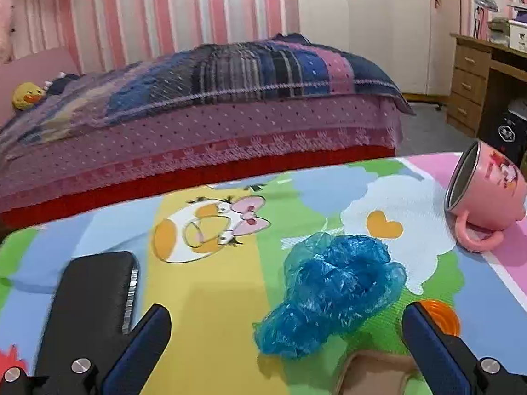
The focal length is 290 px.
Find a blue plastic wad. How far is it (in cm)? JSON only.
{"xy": [330, 297], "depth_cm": 14.4}
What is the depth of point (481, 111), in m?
1.463
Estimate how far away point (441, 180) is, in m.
0.288
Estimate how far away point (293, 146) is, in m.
0.933
